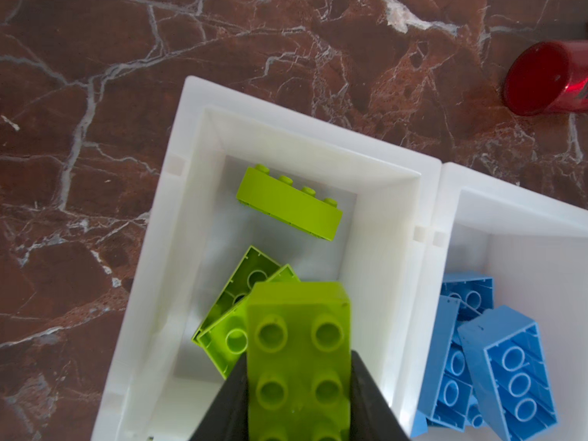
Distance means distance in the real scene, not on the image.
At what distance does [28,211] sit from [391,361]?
227 millimetres

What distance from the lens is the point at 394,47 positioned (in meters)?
0.204

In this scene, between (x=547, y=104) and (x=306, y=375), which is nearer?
(x=306, y=375)

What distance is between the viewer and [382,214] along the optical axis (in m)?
0.148

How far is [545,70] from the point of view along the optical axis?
0.600 feet

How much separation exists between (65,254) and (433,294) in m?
0.218

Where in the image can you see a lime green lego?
(299, 350)

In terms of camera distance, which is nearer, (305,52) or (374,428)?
(374,428)

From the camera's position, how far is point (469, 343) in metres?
0.140

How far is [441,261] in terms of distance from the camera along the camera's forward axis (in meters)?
0.122

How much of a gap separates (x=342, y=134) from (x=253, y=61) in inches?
4.49

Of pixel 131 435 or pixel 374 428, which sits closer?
pixel 374 428

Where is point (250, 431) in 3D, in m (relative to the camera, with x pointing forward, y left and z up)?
(0.078, 0.013, -0.058)

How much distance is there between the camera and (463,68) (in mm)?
213

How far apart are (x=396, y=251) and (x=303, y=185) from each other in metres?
0.086

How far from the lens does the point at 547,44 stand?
7.10 inches

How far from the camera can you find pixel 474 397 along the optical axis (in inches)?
6.55

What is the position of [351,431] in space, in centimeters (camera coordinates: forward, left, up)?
(7.9, -1.8, -6.0)
